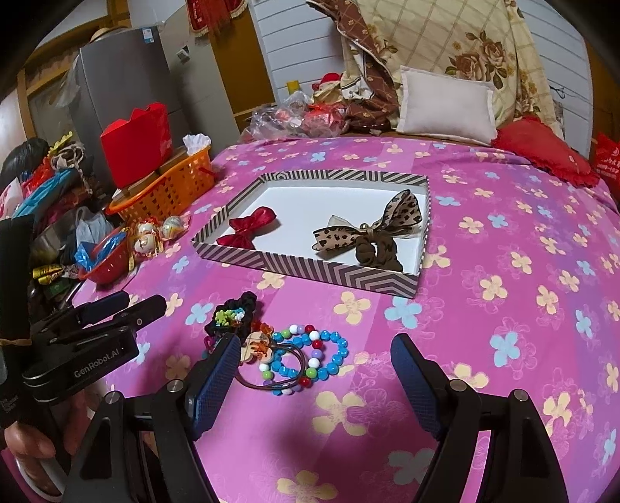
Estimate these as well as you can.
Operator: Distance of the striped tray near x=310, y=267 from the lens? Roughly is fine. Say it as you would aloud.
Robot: Twenty-six centimetres
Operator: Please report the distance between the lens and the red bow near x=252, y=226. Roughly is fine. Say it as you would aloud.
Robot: Thirty-six centimetres
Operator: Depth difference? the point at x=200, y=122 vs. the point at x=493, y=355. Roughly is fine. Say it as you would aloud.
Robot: One hundred seventeen centimetres
